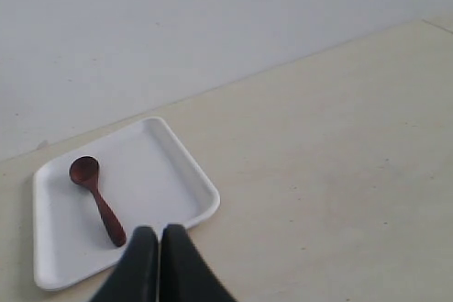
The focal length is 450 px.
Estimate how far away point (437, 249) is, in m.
0.33
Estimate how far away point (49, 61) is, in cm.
64.4
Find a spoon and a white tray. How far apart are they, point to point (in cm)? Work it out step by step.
Spoon: at (84, 170), depth ≈ 57.2 cm
White tray: at (154, 185), depth ≈ 51.5 cm
Offset in the image plane ≈ 9.0 cm
Depth offset = 57.2 - 51.5 = 5.7 cm
Distance = √(offset in the image plane² + depth offset²) = √(9.0² + 5.7²) = 10.7 cm
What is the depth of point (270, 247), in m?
0.38
